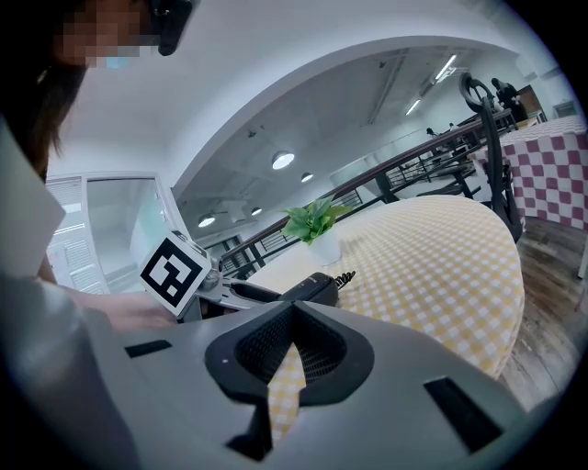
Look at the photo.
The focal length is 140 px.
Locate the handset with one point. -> [311, 289]
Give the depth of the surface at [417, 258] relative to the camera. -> The surface at [417, 258] lies at roughly 20 centimeters from the camera.
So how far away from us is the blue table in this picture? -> I don't see the blue table anywhere in the frame.
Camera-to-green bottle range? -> This photo doesn't show any green bottle.
